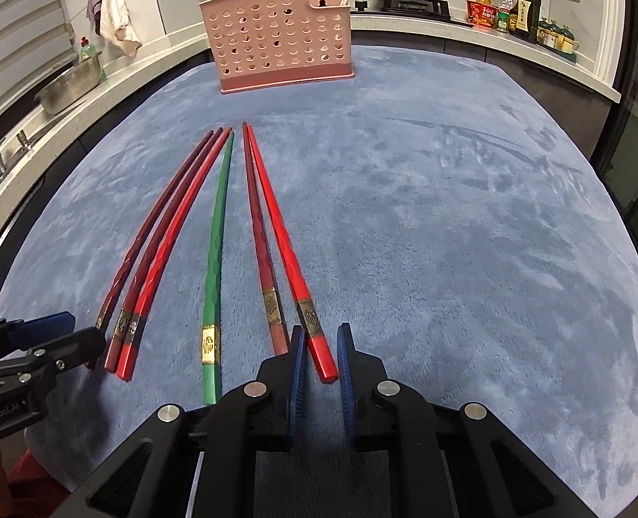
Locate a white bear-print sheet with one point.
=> I can't find the white bear-print sheet in this picture.
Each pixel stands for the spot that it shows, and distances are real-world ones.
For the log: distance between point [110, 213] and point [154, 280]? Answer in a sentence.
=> Point [110, 213] and point [154, 280] are 4.7 inches apart.
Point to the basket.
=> [275, 45]
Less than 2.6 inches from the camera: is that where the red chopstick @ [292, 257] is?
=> No
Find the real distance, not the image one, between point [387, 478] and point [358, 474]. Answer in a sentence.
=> The distance separating point [387, 478] and point [358, 474] is roughly 0.5 inches.
